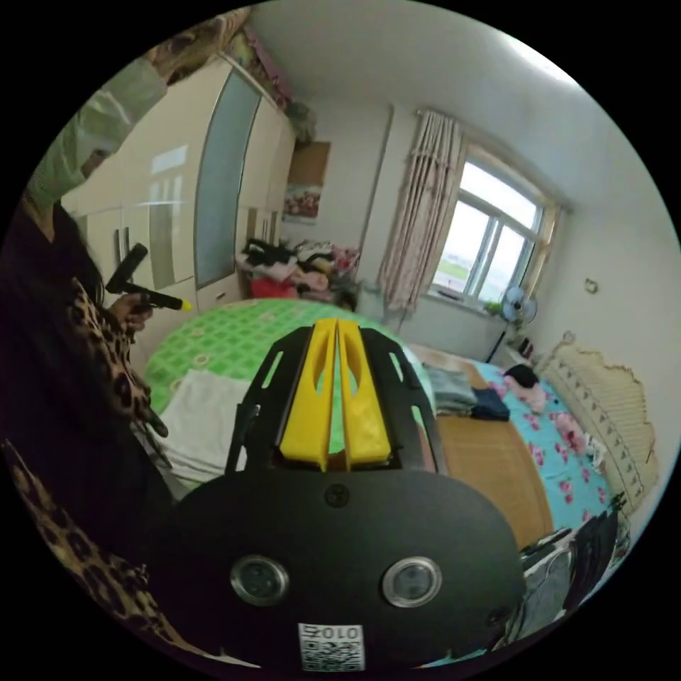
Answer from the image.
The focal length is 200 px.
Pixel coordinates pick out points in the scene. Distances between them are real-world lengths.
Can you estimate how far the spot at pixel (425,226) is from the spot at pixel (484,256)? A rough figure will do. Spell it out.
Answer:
One hundred eleven centimetres.
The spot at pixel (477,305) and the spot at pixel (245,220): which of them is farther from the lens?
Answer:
The spot at pixel (477,305).
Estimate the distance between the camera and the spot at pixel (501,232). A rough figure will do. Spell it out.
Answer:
One hundred ninety-three centimetres.
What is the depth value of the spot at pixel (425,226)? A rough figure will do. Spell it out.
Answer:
One hundred ninety-one centimetres.
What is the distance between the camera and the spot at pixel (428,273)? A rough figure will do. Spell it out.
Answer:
Two hundred twenty-seven centimetres.
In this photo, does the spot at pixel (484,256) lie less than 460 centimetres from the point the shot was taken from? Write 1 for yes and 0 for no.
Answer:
1
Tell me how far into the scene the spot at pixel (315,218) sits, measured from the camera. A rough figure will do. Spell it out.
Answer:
Two hundred eighteen centimetres.
